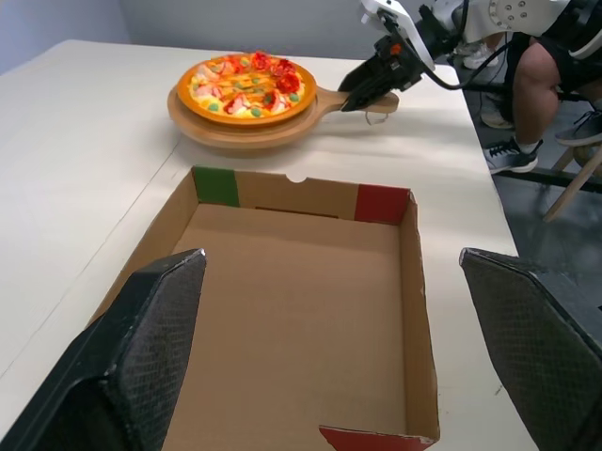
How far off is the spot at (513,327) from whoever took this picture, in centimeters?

Roughly 7.7 cm from the viewpoint.

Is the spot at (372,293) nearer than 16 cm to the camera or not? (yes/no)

no

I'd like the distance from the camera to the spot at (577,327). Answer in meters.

I'd say 0.061 m.

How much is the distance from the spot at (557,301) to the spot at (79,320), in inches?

About 12.7 in.

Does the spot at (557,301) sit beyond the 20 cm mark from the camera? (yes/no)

no

